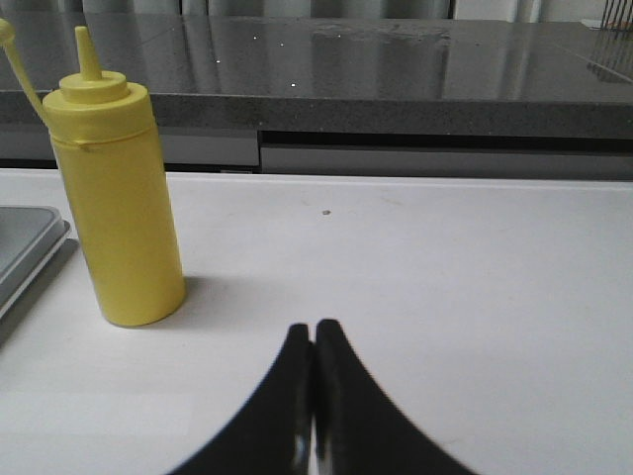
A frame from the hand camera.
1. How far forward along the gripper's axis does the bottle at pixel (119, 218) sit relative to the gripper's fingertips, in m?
Still 0.189 m.
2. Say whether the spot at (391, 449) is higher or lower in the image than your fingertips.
The spot at (391, 449) is lower in the image.
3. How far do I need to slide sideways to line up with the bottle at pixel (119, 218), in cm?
Roughly 12.6 cm left.
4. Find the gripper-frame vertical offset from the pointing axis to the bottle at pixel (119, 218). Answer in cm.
Go 3.2 cm down.
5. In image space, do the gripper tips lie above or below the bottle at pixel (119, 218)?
In the picture, the gripper tips are below the bottle at pixel (119, 218).
